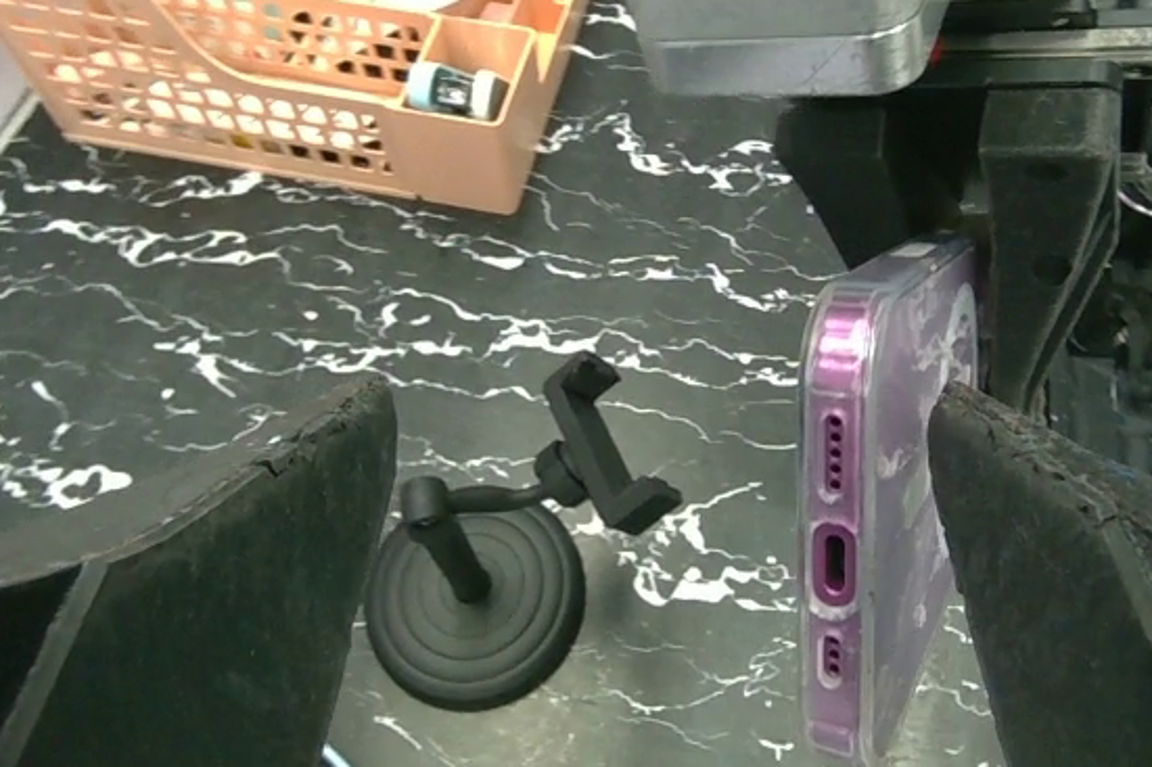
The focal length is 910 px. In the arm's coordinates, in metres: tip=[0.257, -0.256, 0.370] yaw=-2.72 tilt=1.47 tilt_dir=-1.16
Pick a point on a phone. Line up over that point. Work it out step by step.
Phone: at (889, 347)
Where the gripper would land: (632, 723)
Gap right in the picture ≈ 0.031 m
Gap up in the picture ≈ -0.003 m
Picture right, in the arm's axes = (cos(yaw), sin(yaw)) = (cos(-2.72), sin(-2.72)) = (-0.912, -0.409)
Picture up, in the arm's axes = (-sin(yaw), cos(yaw)) = (0.409, -0.912)
Move = gap right * picture right + gap up * picture up = 0.031 * (-0.912, -0.409) + (-0.003) * (0.409, -0.912) = (-0.029, -0.010) m
Goal = tip + move = (0.257, -0.256) + (-0.029, -0.010) = (0.228, -0.266) m
Distance to move = sqrt((-0.029)^2 + (-0.010)^2) = 0.031 m
Already lined up (within 0.02 m)? 0.031 >= 0.02, so no
